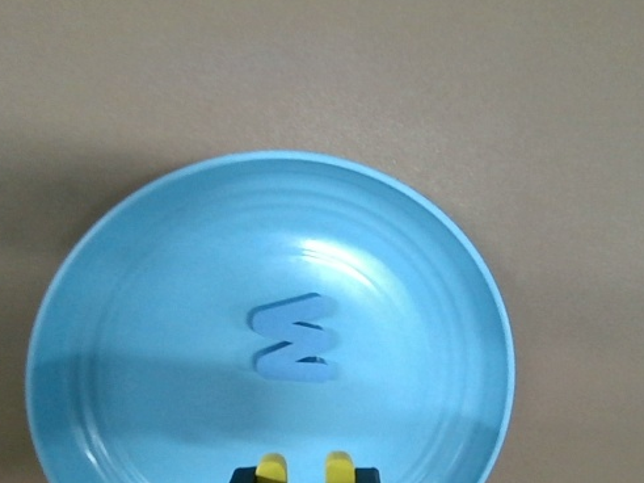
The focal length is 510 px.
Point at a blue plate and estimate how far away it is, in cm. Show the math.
Pixel: (167, 378)
Opposite edges: (27, 364), (509, 332)
Size in the image = √((509 − 27)² + (364 − 332)²) = 483 px
True size ≈ 18.9 cm
Depth = focal length × true size / size in the image = 510 × 18.9 / 483 = 20.0 cm
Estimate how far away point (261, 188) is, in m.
0.198
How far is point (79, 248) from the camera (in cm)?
18.0
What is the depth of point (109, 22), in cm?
18.9
